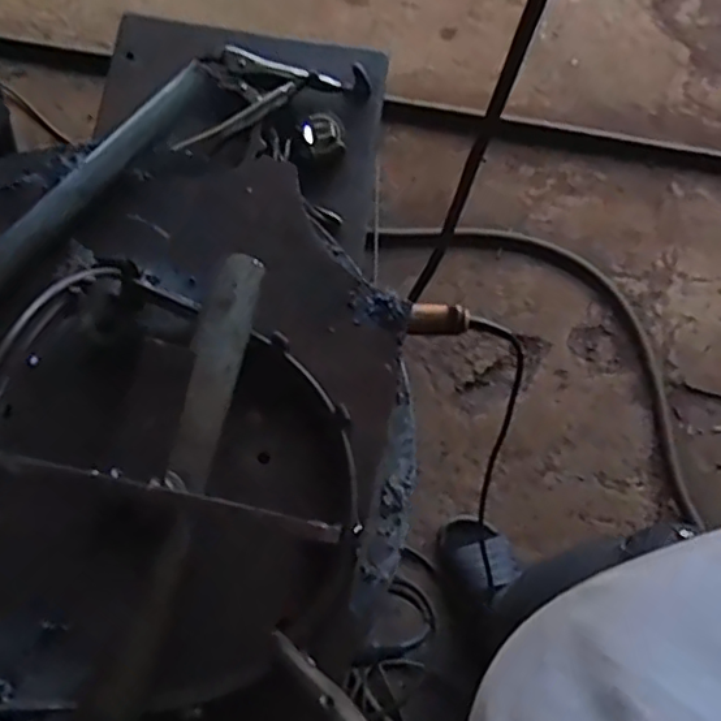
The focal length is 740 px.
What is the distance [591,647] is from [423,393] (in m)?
1.043

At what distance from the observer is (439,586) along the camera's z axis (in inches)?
48.13

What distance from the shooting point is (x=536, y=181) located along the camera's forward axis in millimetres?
1435

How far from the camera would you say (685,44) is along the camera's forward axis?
1548 millimetres

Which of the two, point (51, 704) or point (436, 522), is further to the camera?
point (436, 522)

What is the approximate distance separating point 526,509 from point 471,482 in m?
0.102

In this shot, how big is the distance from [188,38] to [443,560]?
2.866 ft

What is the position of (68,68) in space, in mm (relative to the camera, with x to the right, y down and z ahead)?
(-598, -598, 1514)

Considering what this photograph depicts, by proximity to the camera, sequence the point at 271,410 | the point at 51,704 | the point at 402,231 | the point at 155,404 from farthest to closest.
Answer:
the point at 402,231 > the point at 271,410 > the point at 51,704 > the point at 155,404

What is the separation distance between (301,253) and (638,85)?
1.271 meters

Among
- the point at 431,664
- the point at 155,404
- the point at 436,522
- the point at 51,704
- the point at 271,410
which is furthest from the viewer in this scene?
the point at 436,522

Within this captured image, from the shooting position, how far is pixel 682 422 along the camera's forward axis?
131.2 centimetres

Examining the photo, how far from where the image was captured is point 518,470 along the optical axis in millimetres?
1284

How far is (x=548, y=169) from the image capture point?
1435mm

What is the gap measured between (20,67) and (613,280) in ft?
4.101

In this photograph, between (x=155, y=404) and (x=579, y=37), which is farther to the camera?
(x=579, y=37)

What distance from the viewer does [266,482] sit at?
0.451 m

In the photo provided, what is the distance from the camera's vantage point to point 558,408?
1315mm

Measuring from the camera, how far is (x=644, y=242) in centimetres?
142.6

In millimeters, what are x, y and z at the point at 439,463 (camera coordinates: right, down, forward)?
(138, 182, 1300)

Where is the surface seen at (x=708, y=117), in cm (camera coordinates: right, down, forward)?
(70.1, -48.9, 148.9)

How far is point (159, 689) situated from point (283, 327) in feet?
0.727

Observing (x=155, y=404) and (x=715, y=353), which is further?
(x=715, y=353)
